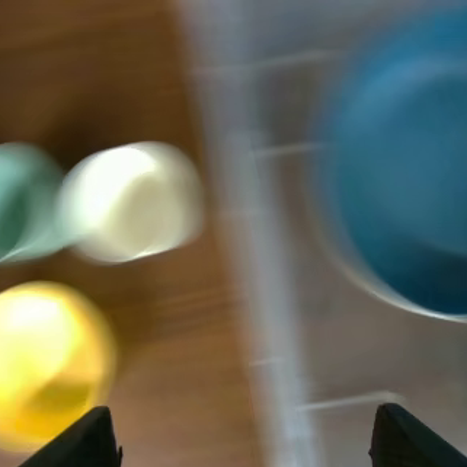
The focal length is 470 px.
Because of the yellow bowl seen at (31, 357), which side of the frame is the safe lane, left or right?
right
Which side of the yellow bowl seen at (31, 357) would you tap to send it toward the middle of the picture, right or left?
left
